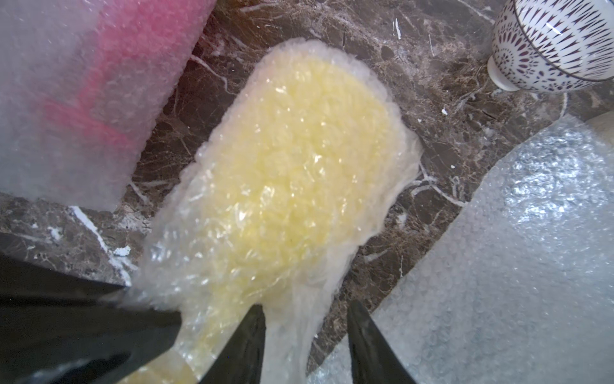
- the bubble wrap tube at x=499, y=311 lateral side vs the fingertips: Right
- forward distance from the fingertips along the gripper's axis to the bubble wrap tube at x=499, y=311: 2.4 inches
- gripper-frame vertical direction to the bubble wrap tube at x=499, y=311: Down
